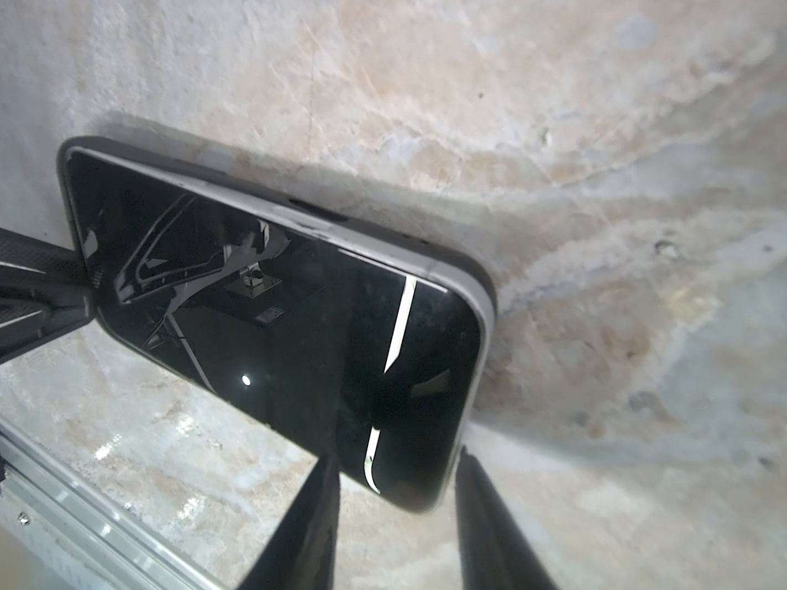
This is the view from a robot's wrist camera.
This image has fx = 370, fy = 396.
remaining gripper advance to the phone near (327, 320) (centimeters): 2.2
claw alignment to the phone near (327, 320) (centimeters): 1.8 to the left, then 3.0 up
